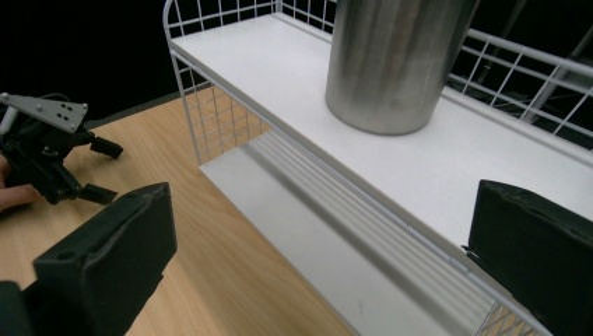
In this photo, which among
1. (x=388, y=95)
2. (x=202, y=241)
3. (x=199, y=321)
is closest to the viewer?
(x=388, y=95)

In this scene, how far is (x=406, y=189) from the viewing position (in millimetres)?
191

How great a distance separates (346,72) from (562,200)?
16.1 centimetres

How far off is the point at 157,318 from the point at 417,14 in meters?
0.355

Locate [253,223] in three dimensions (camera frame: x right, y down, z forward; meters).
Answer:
(-0.054, 0.071, 0.387)

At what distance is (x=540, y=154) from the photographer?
0.221 m

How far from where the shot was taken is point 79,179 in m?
0.441

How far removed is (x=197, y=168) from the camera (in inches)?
18.40

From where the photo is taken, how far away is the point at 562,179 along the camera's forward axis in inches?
8.03

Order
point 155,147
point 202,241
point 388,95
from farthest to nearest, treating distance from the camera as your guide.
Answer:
point 155,147
point 202,241
point 388,95

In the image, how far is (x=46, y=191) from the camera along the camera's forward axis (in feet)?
1.164

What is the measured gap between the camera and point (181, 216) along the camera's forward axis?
405 mm

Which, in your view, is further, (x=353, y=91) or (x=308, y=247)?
(x=308, y=247)

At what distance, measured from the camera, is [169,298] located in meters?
0.330

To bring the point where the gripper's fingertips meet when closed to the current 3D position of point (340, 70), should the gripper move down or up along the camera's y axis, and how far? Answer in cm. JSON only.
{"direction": "up", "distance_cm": 7.6}

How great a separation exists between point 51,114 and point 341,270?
380 millimetres

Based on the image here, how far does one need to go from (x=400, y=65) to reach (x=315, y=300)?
26.2 centimetres

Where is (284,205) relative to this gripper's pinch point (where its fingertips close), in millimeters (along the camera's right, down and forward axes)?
(-24, 44, 296)

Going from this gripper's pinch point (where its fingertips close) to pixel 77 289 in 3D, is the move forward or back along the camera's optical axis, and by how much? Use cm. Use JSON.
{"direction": "back", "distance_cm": 6.0}

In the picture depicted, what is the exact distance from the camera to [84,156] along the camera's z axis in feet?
1.557

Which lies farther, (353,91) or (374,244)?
(374,244)

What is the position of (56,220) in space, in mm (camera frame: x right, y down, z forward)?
(-310, 68, 390)

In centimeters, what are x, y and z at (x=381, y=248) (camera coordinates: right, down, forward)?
(10.3, 9.8, 36.8)

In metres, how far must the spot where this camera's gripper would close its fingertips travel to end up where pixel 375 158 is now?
0.108

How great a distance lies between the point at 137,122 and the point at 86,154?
3.91 inches

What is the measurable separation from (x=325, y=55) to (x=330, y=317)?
0.278 m

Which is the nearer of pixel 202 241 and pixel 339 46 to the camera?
pixel 339 46
